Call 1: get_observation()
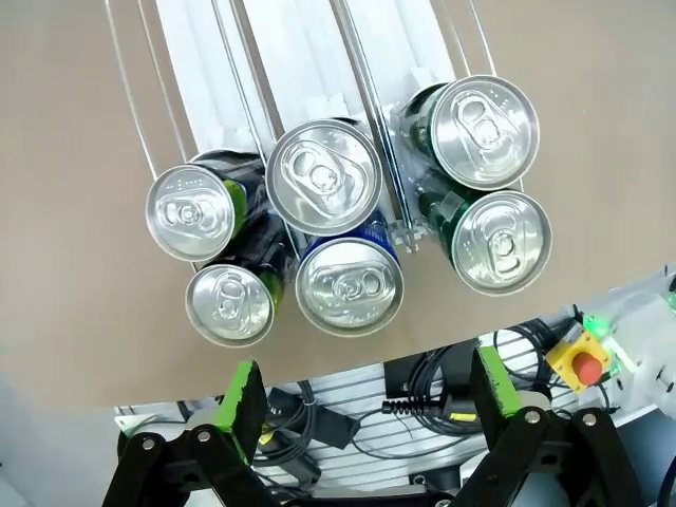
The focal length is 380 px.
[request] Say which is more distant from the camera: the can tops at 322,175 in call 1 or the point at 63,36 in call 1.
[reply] That would be the point at 63,36 in call 1.
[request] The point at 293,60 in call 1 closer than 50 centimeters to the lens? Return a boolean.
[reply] true
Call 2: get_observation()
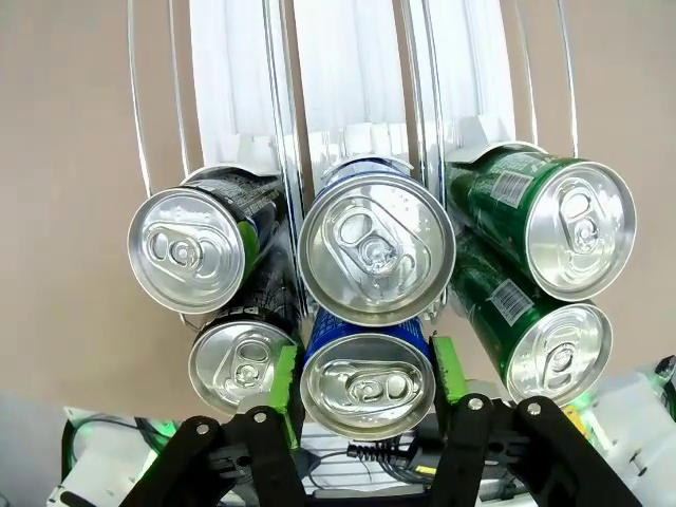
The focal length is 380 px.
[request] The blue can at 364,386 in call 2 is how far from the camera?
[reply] 12.7 centimeters or so.
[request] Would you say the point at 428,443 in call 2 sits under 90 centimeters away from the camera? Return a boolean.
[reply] true
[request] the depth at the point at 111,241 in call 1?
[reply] Somewhere near 33.0 centimeters.
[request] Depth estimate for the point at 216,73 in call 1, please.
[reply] Roughly 27.1 centimeters.
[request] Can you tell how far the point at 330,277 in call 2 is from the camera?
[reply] Estimated at 12.5 centimeters.
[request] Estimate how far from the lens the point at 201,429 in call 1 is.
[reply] About 10.0 centimeters from the camera.
